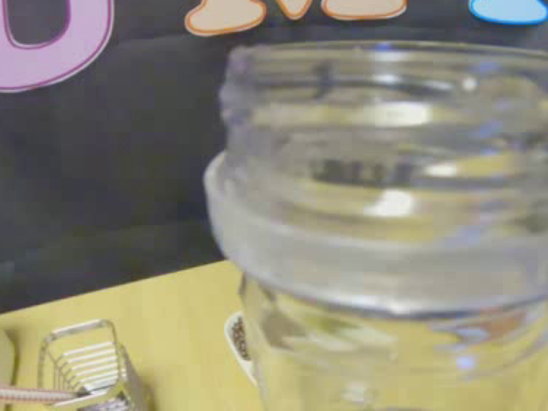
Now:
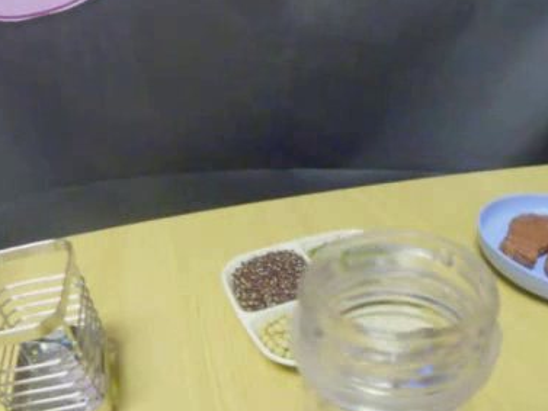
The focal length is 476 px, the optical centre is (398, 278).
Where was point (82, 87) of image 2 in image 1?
[83, 155]
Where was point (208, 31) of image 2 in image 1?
[190, 99]
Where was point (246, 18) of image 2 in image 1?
[223, 85]
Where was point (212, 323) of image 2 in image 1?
[223, 369]
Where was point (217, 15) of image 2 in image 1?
[197, 84]
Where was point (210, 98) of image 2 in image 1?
[198, 159]
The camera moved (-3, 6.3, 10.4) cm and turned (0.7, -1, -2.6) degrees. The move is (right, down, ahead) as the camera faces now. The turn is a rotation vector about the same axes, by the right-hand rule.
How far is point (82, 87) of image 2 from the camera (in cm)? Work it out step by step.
In image 1: (83, 155)
Lens distortion: too large to triangulate
Estimated depth ≈ 45.9 cm
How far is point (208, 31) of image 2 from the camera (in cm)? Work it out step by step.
In image 1: (190, 99)
Lens distortion: too large to triangulate
Estimated depth ≈ 49.0 cm
